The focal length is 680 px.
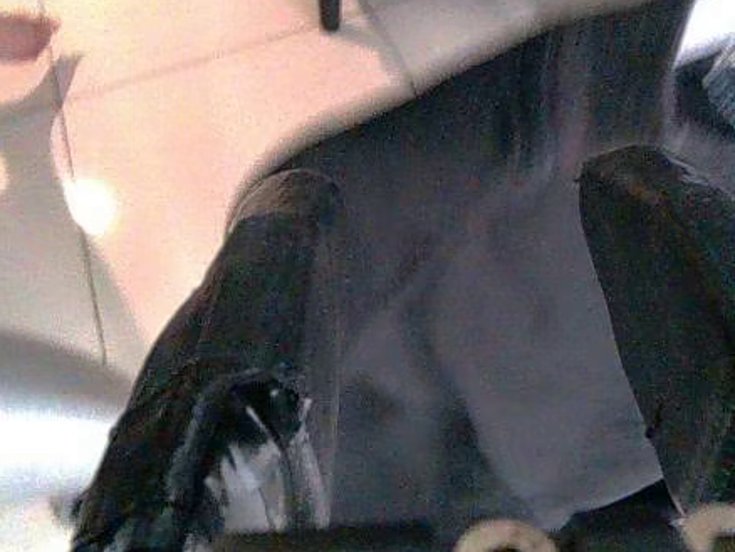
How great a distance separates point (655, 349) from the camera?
7.7 cm

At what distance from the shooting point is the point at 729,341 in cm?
6.1

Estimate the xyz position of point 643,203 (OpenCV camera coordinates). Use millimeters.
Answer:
(33, -9, 77)

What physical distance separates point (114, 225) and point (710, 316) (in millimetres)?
969

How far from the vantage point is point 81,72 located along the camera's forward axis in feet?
3.617

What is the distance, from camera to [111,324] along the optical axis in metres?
0.887

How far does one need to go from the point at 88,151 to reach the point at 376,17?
19.86 inches

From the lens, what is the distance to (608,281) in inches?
3.64

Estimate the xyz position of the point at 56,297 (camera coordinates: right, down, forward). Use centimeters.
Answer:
(-40.1, 2.6, 91.0)

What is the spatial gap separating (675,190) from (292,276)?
45 mm

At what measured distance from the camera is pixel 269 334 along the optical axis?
0.214 feet

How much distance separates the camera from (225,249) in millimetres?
76

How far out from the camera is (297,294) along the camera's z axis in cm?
6.9

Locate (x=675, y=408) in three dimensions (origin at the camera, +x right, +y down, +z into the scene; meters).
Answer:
(0.034, 0.015, 0.073)

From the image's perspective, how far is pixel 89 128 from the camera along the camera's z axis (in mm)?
1043

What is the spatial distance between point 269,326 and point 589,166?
5.5 centimetres
